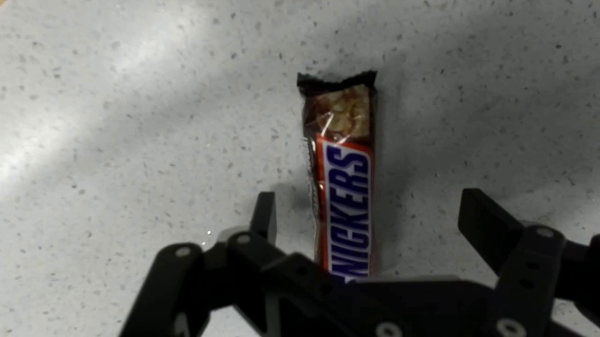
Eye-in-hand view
what is distance of the white desk at pixel (141, 197) to the camera
[mm] -> 170
what is distance of the spot at (330, 240) to the camera
[mm] -> 157
what is distance of the spot at (3, 220) to the camera
[mm] -> 172
what is distance of the spot at (556, 185) to the camera
[mm] -> 174
